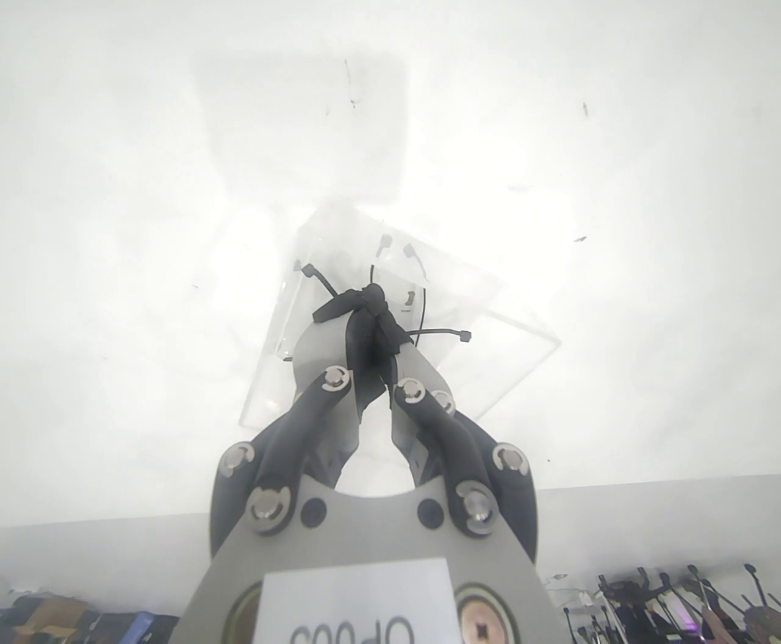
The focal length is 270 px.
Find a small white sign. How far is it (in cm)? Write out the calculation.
Pixel: (394, 602)
Edges: (260, 601), (454, 601)
Apparent size = 454 - 260 = 194 px
Actual size ≈ 3.4 cm
Distance = focal length * actual size / apparent size = 270 * 3.4 / 194 = 4.7 cm
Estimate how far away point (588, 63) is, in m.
0.085
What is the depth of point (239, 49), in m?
0.082
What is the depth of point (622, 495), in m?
1.661
